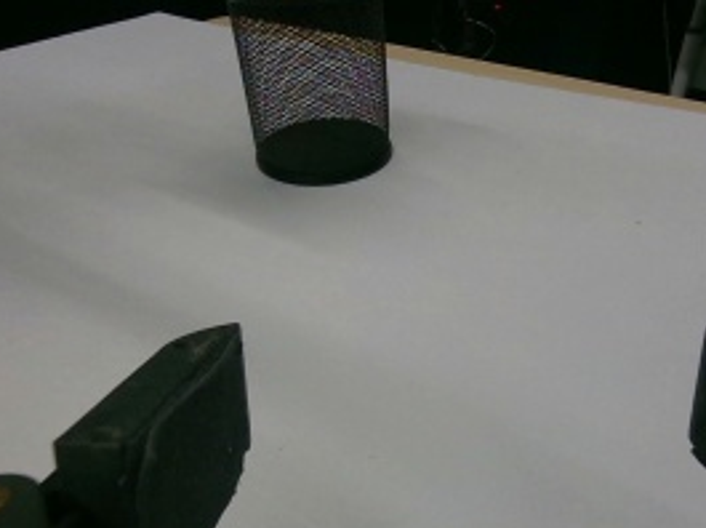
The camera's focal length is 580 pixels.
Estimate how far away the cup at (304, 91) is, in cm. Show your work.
True span: about 7.6 cm
Edge pixels: (247, 94), (388, 88)
Span in pixels = sqrt((388 - 247)^2 + (94 - 88)^2) = 141 px
Distance from the camera = focal length * true span / span in pixels = 580 * 7.6 / 141 = 31.3 cm
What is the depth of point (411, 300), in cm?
25.0
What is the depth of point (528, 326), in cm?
23.6
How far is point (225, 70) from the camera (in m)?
0.483
